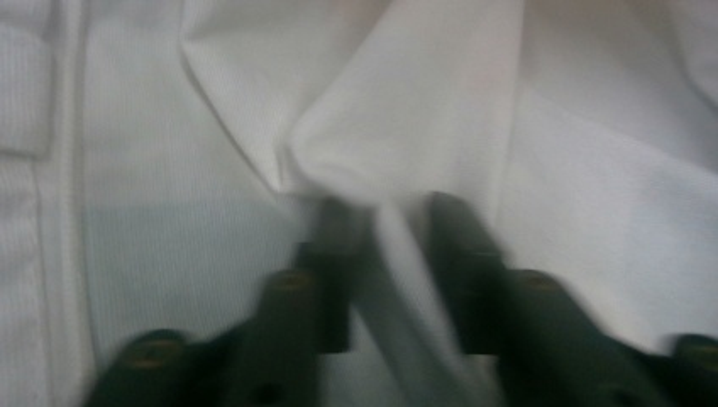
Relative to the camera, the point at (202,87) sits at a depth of 10.9 centimetres.
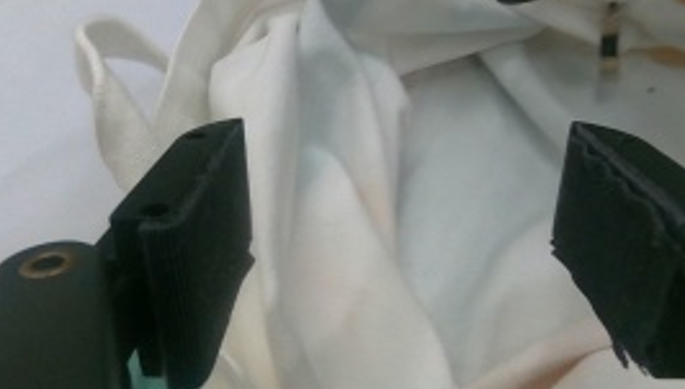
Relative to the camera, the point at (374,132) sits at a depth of 20.0 centimetres.
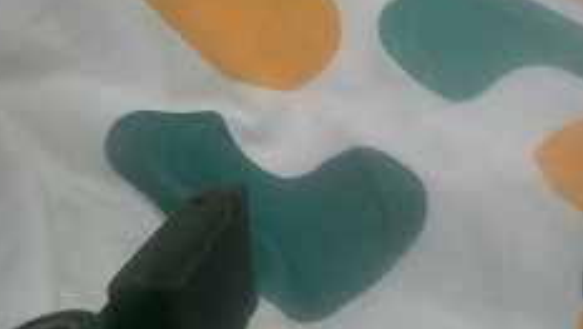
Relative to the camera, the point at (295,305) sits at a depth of 17.6 centimetres.
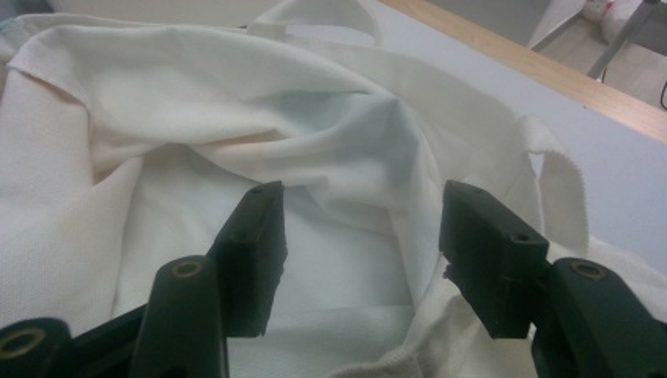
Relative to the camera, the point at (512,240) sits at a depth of 7.1 centimetres.
